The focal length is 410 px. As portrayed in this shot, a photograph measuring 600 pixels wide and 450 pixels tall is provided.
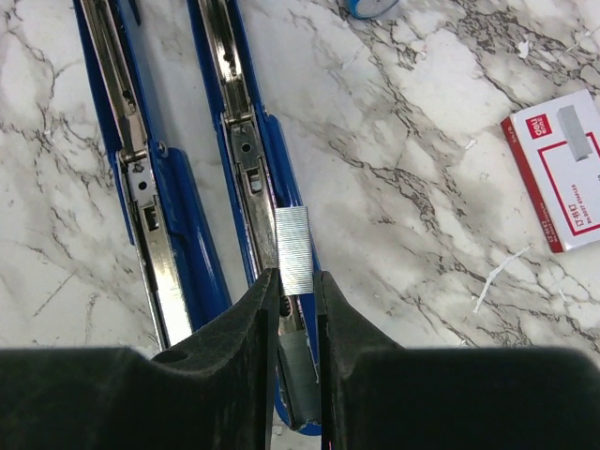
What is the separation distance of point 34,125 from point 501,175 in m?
0.24

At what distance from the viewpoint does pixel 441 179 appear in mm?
197

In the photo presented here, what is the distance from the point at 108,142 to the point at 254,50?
0.289 feet

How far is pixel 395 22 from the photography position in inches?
8.23

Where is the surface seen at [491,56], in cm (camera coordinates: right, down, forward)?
(9.7, -8.5, 20.2)

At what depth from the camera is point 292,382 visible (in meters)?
0.16

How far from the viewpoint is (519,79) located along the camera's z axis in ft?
0.65

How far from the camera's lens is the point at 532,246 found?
0.619 ft

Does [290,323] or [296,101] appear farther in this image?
[296,101]

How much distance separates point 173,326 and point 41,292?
0.289 feet

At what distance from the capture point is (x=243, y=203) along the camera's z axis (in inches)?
7.03

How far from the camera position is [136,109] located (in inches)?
7.51

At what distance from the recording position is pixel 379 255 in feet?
0.64

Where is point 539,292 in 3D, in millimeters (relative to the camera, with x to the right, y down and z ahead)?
(113, 32, 186)

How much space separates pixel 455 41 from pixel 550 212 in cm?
9.8

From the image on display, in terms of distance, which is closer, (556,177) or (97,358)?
(97,358)

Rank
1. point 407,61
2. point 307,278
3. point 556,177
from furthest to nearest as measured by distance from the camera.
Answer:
point 407,61, point 556,177, point 307,278
